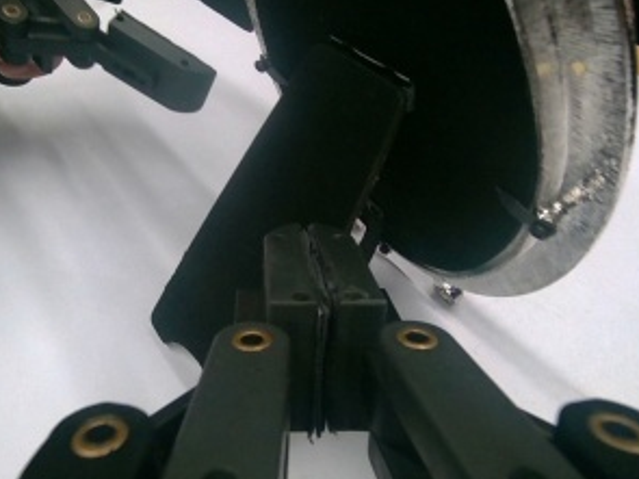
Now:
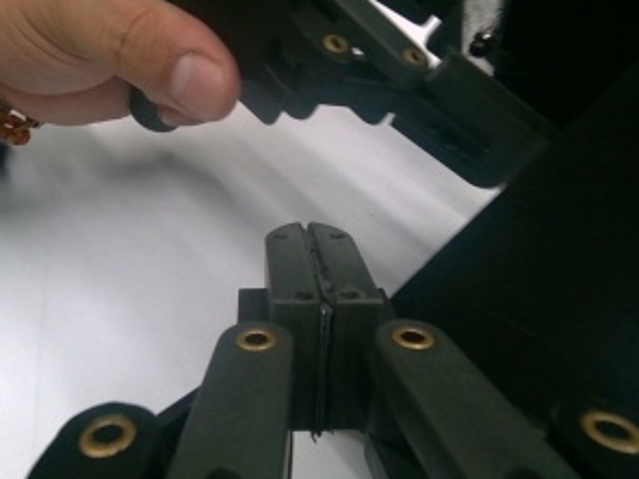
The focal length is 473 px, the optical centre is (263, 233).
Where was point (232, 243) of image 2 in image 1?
[126, 215]
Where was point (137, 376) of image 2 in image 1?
[32, 308]
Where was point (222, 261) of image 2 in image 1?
[115, 228]
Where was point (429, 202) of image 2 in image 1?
hidden
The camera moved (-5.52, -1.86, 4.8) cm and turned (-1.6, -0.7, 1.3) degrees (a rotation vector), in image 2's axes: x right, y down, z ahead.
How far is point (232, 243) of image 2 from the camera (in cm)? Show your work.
In image 1: (126, 215)
Lens distortion: small
Corrected for the turn = (126, 215) rotated by (1.6, 0.7, -1.3) degrees = (132, 205)
Parallax in x = 132 − 232 = -100 px
Pixels from centre = 132 − 263 = -131 px
Depth = (focal length × move right − pixels from centre × move ahead) / parallax = (473 × (-5.52) − (-131) × 4.8) / (-100) = (-2610.96 − (-628.8)) / (-100) = -1982.16 / (-100) = 19.8 cm
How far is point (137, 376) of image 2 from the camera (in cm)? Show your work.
In image 1: (32, 308)
Lens distortion: small
Corrected for the turn = (32, 308) rotated by (1.6, 0.7, -1.3) degrees = (42, 299)
Parallax in x = 42 − 137 = -95 px
Pixels from centre = 42 − 263 = -221 px
Depth = (focal length × move right − pixels from centre × move ahead) / parallax = (473 × (-5.52) − (-221) × 4.8) / (-95) = (-2610.96 − (-1060.8)) / (-95) = -1550.16 / (-95) = 16.3 cm
